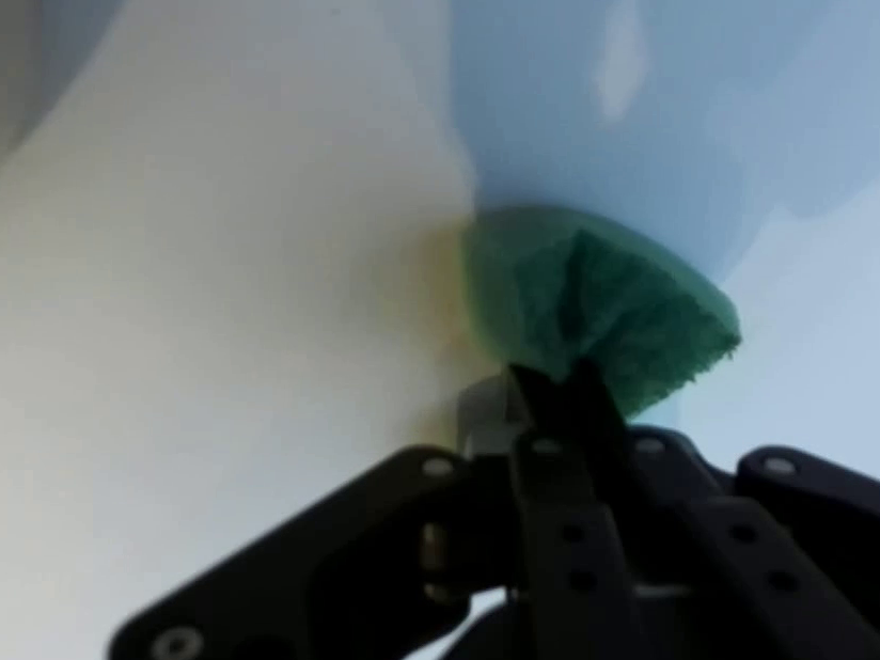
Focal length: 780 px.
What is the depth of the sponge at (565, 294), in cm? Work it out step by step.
Physical size ~ 5.8 cm
Endpoints: (463, 249), (717, 362)
Apparent size = sqrt((717 - 463)**2 + (362 - 249)**2) = 278 px
Distance = focal length * physical size / apparent size = 780 * 5.8 / 278 = 16.3 cm
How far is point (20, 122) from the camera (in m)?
0.142
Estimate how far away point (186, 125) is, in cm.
14.7
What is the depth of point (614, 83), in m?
0.157
